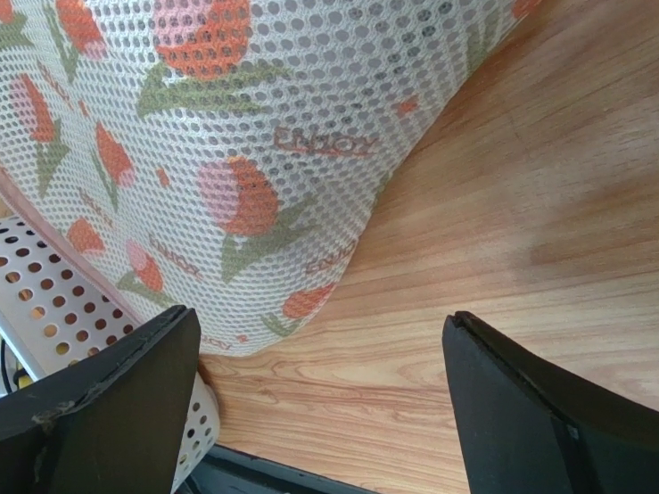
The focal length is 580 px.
> Which of the two, pixel (545, 48) or pixel (429, 367), is further from the camera?
pixel (429, 367)
> Which of the two, pixel (117, 451) or pixel (177, 358), is further from the camera?
pixel (177, 358)
> Which of the two, pixel (271, 310) or pixel (478, 368), is further from the camera?
pixel (271, 310)
> Length of the straight line joining pixel (483, 479) and pixel (429, 367) (cm)? No need to be exact.
10 centimetres
> Judging from the image, how far is pixel (545, 48) from pixel (271, 310) (cm)? No need to be exact.
11 centimetres
> So how far away from us is pixel (483, 479) in this picture (cm)? No need to be exact.
11 centimetres
